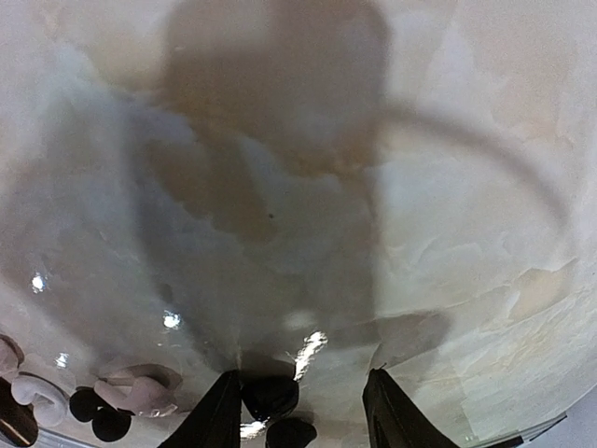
Query: Where along the depth axis is the point at [348, 420], counting from the camera?
Result: 122 millimeters.
Query: distance camera the point at [530, 168]
Result: 61 millimeters.
Query: What's the distance to the point at [326, 225] from the camera position?
Result: 64 millimeters.
